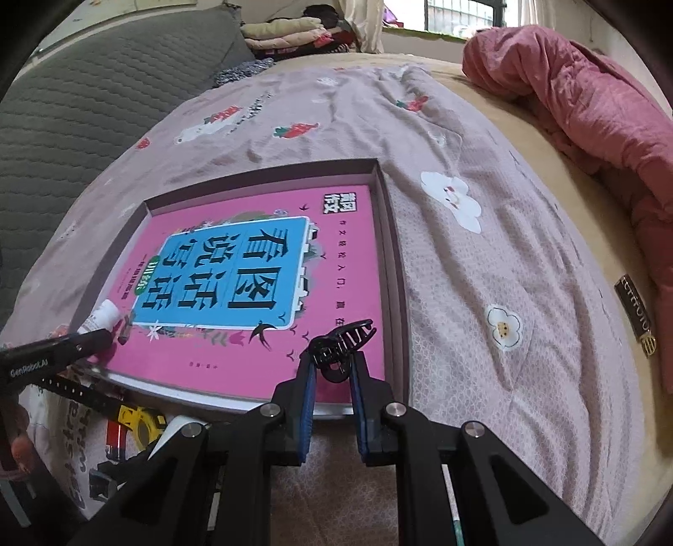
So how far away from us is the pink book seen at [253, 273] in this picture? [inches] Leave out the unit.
7.8
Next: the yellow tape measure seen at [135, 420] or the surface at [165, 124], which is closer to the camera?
yellow tape measure seen at [135, 420]
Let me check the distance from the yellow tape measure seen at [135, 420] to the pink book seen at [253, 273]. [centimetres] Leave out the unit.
15.9
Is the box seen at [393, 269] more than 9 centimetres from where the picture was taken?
yep
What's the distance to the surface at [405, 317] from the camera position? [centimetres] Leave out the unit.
13.2
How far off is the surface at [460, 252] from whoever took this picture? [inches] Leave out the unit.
7.2
